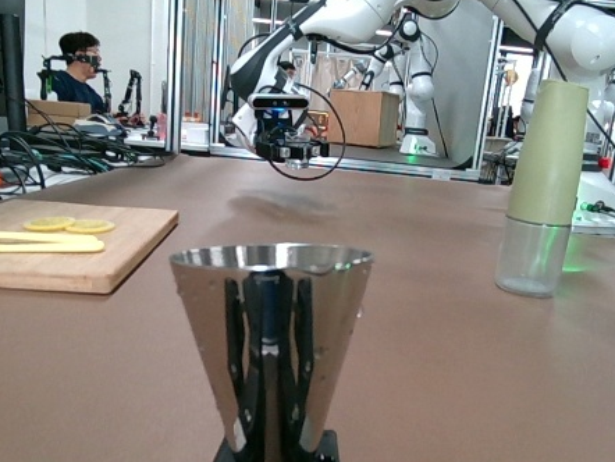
Point to any cup. If it isn't there, say "not visible". Answer: <270, 329>
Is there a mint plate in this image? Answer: no
Camera distance of the spot at pixel <598, 57> (centimeters)? Just the number. Answer: 94.0
Guess how far the spot at pixel <304, 219> is from the lens. (in centimeters) Just the number. Answer: 93.7
